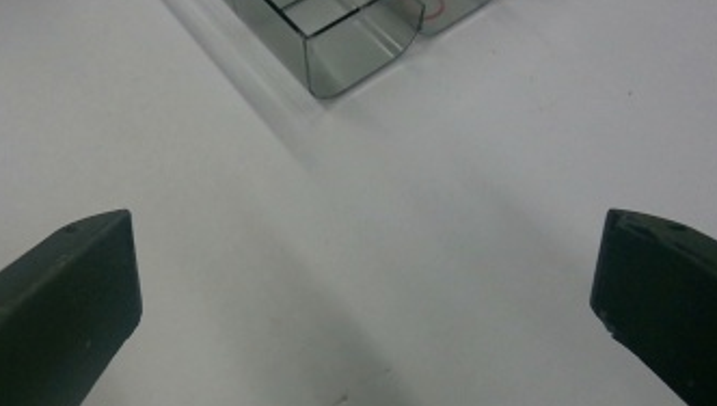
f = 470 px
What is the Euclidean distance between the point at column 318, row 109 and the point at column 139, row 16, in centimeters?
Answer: 11
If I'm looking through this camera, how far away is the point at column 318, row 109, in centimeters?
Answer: 21
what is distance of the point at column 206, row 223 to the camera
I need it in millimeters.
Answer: 186
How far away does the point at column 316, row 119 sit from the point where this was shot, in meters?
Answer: 0.21
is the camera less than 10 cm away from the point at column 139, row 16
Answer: No.
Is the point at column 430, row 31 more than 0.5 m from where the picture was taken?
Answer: No.
